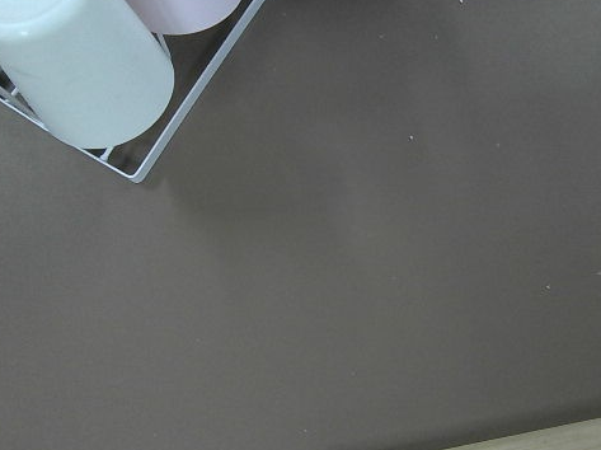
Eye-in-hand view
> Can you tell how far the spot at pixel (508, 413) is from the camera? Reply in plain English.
From the viewpoint of this photo, the spot at pixel (508, 413) is 0.366 m away.
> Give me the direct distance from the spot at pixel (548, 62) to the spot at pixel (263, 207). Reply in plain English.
The distance separating the spot at pixel (548, 62) and the spot at pixel (263, 207) is roughly 0.225 m.
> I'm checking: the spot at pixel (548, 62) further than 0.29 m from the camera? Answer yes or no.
Yes
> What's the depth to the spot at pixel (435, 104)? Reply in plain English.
From where the picture was taken, the spot at pixel (435, 104) is about 0.404 m away.
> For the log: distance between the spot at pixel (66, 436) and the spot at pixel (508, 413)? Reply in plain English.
The 3D distance between the spot at pixel (66, 436) and the spot at pixel (508, 413) comes to 0.273 m.
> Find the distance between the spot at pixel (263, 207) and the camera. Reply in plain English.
The z-distance from the camera to the spot at pixel (263, 207) is 0.395 m.
